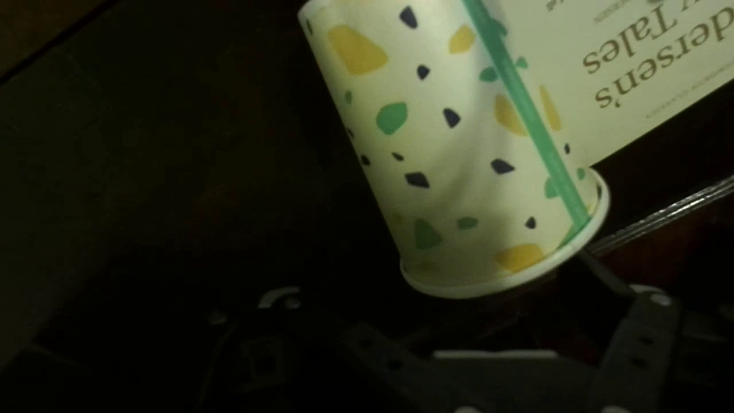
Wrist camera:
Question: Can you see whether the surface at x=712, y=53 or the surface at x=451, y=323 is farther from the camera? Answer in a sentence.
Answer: Between the surface at x=712, y=53 and the surface at x=451, y=323, the greater distance from the camera belongs to the surface at x=451, y=323.

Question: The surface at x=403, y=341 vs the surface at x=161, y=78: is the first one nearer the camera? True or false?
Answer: false

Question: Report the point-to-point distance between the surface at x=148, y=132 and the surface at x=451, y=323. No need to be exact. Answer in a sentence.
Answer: Measured point to point, the surface at x=148, y=132 and the surface at x=451, y=323 are 20 centimetres apart.

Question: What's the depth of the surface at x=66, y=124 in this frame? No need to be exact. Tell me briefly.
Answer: The depth of the surface at x=66, y=124 is 19 centimetres.

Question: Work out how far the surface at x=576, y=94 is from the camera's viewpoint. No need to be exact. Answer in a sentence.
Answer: From the lens, the surface at x=576, y=94 is about 18 centimetres away.

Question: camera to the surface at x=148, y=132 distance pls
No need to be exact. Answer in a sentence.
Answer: The surface at x=148, y=132 appears at a camera distance of 19 centimetres.

